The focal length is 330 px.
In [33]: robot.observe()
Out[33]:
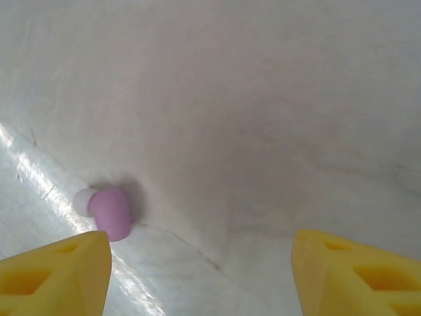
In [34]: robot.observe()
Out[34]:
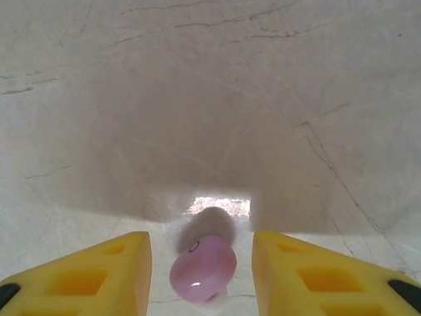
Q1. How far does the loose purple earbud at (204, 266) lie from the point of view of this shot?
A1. 93 mm

